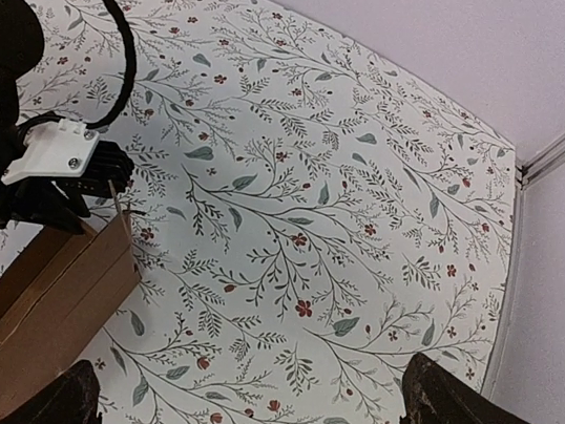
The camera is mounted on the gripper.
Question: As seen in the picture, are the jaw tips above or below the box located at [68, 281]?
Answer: Below.

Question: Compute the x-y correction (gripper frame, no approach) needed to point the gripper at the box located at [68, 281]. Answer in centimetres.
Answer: Left: 11.8 cm / down: 5.2 cm.

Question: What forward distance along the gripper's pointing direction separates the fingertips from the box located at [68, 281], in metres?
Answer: Approximately 0.107 m.

